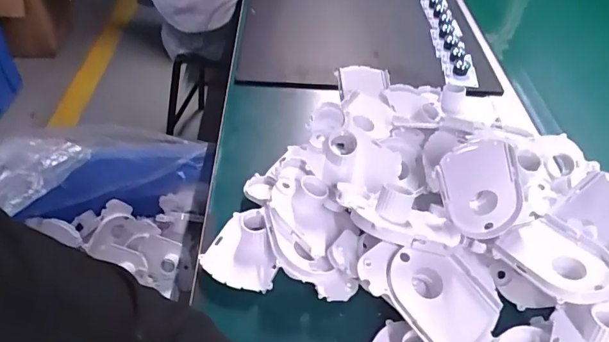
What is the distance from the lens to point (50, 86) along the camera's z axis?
5.302 feet

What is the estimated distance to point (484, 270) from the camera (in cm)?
41.0

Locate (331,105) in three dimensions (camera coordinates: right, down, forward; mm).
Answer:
(26, -62, 448)

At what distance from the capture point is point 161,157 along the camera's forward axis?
74.1 cm

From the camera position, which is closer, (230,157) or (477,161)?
(477,161)

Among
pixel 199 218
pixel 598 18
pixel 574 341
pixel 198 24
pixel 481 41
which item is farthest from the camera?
pixel 598 18

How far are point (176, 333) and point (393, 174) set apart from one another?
24.1cm

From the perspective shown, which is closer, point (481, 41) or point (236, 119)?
point (236, 119)

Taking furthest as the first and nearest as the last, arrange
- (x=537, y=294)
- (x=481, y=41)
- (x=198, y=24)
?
1. (x=198, y=24)
2. (x=481, y=41)
3. (x=537, y=294)

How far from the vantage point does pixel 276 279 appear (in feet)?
1.32

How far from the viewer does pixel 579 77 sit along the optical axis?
144.1 centimetres

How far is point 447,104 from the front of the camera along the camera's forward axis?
579mm

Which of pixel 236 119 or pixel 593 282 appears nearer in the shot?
pixel 593 282

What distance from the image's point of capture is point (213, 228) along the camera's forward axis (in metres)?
0.45

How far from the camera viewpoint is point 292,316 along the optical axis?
0.39 m

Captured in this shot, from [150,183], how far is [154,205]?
0.143ft

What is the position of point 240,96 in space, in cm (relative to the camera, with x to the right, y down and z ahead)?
(-8.1, -9.5, 59.5)

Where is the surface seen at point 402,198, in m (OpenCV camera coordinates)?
(0.077, 0.022, 0.369)

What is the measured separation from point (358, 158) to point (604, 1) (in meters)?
1.08

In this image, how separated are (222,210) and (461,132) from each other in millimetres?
249

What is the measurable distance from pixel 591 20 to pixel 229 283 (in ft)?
4.20

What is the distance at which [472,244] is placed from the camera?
0.39 meters

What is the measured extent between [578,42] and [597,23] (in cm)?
10.6
